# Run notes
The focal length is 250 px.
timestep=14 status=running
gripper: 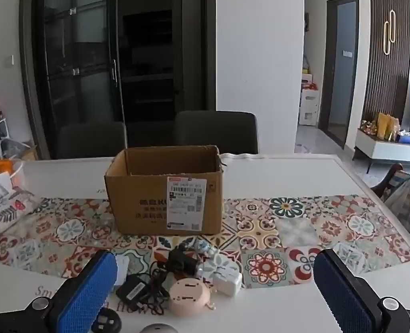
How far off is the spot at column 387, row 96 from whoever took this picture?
roughly 226.5cm

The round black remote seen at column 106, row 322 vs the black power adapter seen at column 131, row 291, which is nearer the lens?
the round black remote

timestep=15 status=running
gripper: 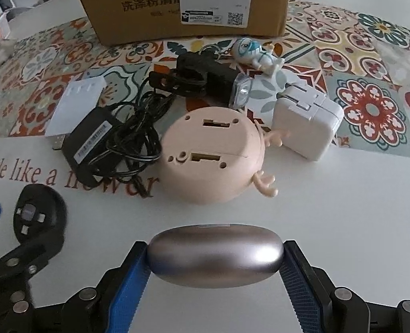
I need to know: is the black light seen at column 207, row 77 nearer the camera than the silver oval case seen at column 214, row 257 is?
no

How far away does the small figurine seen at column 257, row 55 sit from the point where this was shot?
roughly 21.4cm

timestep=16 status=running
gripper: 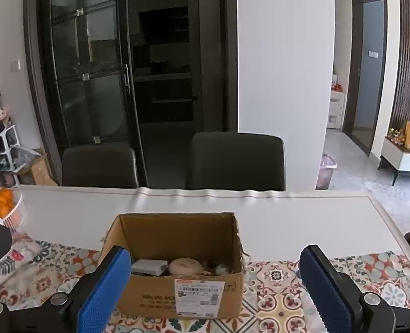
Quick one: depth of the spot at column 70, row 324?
roughly 6.3cm

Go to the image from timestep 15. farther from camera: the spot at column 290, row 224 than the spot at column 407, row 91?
no

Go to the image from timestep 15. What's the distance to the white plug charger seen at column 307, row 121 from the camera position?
roughly 14.3cm

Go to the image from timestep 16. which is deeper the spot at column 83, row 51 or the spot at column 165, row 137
the spot at column 165, row 137

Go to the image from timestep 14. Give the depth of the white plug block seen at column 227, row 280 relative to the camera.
roughly 36.6cm

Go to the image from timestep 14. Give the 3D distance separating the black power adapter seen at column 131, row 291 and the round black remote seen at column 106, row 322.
roughly 7.2cm

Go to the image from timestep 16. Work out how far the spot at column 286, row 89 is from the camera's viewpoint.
roughly 141.9cm

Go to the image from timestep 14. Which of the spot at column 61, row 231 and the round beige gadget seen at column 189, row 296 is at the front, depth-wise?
the round beige gadget seen at column 189, row 296

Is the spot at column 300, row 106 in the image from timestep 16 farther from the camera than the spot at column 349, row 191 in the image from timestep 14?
yes

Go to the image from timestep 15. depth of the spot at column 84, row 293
roughly 7.0cm

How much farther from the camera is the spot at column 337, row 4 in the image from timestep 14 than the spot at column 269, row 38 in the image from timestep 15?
243.4cm

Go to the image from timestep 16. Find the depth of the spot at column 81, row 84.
roughly 164.0cm

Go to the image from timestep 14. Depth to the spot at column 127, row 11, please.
roughly 157.0cm

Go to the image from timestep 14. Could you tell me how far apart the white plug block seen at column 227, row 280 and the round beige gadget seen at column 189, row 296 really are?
roughly 6.7cm

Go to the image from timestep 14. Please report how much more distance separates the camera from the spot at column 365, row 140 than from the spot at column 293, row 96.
roughly 67.6cm

